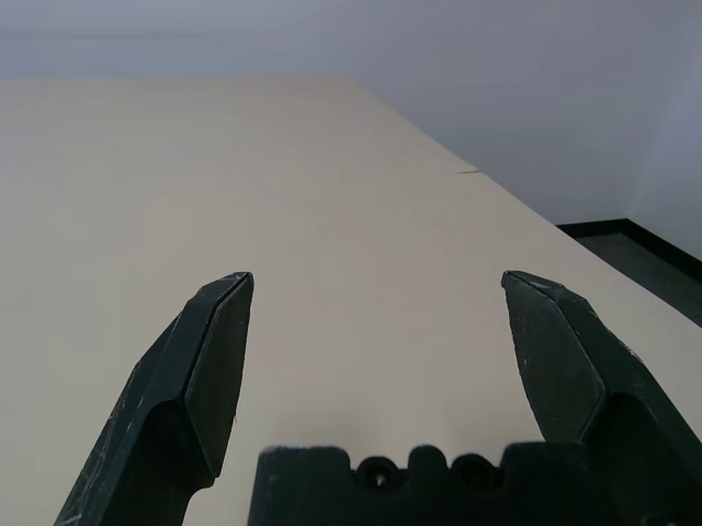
(1) depth of pixel 493,227
Roughly is fine.
Solution: Approximately 34 cm.
(2) Looking at this photo, what's the depth of pixel 544,111? Roughly is fine.
Solution: Approximately 116 cm.
(3) How far off is pixel 590,199 from whoever took this picture? Roughly is fine.
Solution: Approximately 140 cm.
(4) How far does the camera sit from pixel 552,121? Roughly is fine.
Solution: Approximately 118 cm.
(5) distance camera pixel 592,389
Roughly is fine.
Solution: Approximately 8 cm.
(6) I'd like the distance from the camera to pixel 548,38. Roughly is fine.
Solution: Approximately 104 cm.
(7) Along the viewing direction, how far away is pixel 87,175? Roughly is fine.
Solution: Approximately 41 cm.
(8) How far is pixel 552,121 from pixel 590,199? Roughly is fine.
Solution: Approximately 37 cm.
